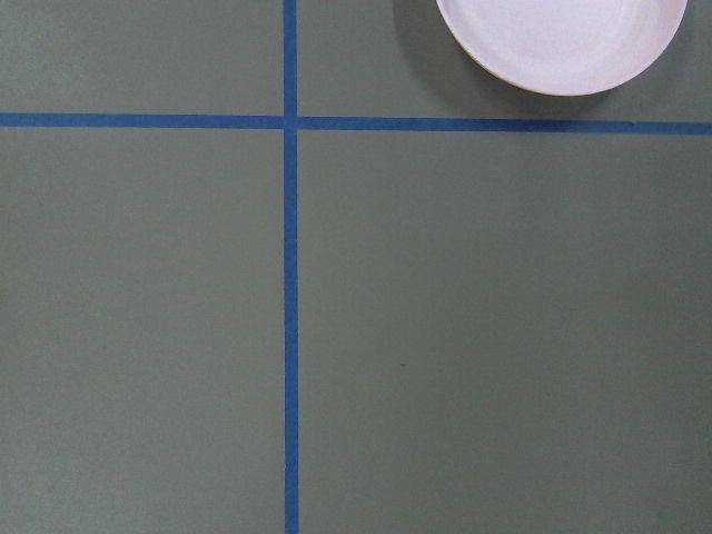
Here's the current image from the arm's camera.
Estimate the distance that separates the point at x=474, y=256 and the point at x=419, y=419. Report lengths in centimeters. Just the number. 13.2
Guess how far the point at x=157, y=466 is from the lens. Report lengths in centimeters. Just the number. 38.0
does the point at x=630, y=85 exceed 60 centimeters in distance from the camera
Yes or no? no
